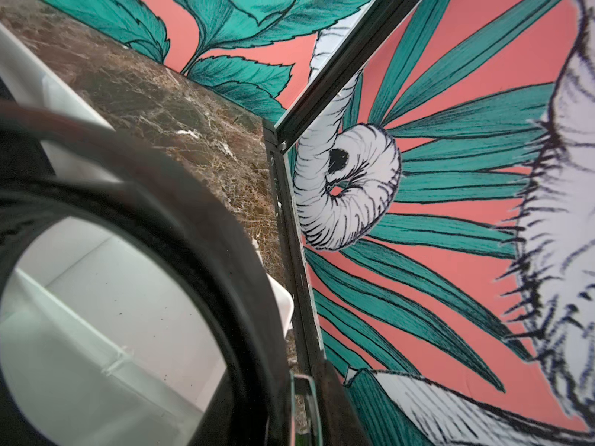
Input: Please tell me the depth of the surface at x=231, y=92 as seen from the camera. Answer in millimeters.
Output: The surface at x=231, y=92 sits about 394 millimeters away.
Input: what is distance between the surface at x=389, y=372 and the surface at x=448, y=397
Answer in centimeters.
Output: About 5.3 centimeters.
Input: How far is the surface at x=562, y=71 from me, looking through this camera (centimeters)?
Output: Looks like 21.5 centimeters.
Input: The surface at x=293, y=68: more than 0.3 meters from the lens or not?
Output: yep
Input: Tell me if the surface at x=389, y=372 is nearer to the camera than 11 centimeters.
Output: nope
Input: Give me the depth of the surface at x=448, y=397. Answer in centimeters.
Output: 22.3 centimeters from the camera.
